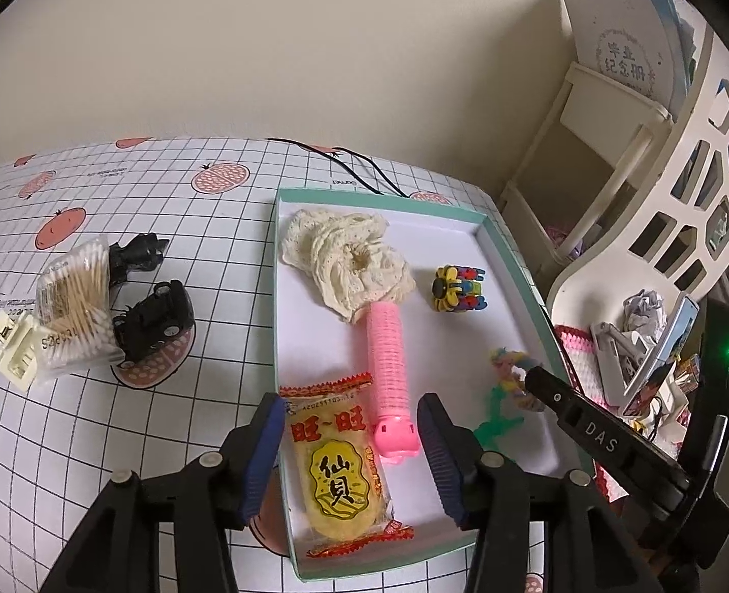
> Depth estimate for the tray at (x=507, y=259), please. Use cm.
30.6 cm
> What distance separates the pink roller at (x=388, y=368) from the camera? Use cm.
18.9 cm
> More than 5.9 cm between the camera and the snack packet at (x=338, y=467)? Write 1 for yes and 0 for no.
1
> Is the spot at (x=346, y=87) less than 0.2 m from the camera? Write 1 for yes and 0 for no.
0
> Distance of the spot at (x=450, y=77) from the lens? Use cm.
38.8 cm
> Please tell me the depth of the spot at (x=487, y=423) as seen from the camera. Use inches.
7.9 in
